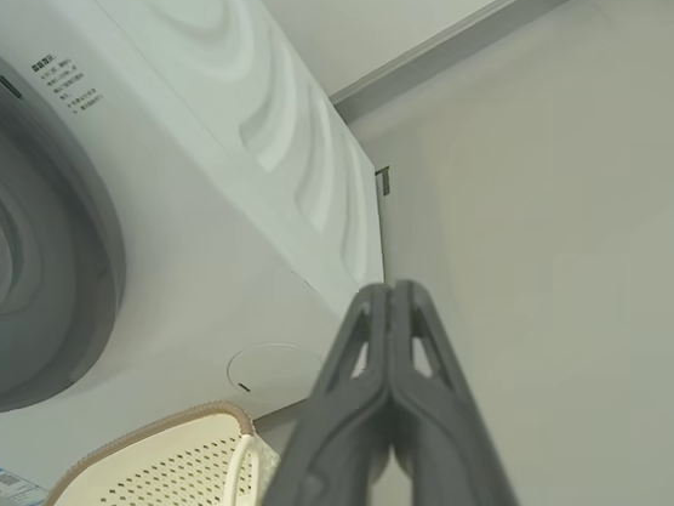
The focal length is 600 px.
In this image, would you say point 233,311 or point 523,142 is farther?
point 523,142

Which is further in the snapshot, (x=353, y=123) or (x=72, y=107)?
(x=353, y=123)

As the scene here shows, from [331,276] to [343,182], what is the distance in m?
0.192

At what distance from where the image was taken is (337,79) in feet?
3.717

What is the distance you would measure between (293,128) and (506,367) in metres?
0.359

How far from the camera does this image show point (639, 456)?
1.561 feet

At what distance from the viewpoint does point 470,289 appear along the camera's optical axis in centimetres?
71.0

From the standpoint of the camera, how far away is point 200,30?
0.585 m

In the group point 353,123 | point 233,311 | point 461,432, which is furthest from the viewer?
point 353,123

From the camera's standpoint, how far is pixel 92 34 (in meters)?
0.435

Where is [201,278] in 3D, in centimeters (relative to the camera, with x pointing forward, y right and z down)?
(57.7, -12.6, 2.3)

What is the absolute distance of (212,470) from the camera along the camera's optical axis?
682 mm

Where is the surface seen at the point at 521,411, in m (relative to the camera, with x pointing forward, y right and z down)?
(0.567, 0.176, 0.152)

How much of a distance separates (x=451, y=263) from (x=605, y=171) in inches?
8.78

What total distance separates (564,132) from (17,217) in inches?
25.97

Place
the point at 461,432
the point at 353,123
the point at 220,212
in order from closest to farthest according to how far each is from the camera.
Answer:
1. the point at 461,432
2. the point at 220,212
3. the point at 353,123

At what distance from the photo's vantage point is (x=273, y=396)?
2.302ft

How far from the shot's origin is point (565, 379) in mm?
560

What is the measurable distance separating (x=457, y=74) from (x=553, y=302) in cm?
60.9

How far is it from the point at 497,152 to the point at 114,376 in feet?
1.908

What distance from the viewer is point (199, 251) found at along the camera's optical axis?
55.6cm

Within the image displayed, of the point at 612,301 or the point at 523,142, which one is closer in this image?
the point at 612,301

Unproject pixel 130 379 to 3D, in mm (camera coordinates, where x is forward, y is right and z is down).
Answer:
(680, -223, 136)
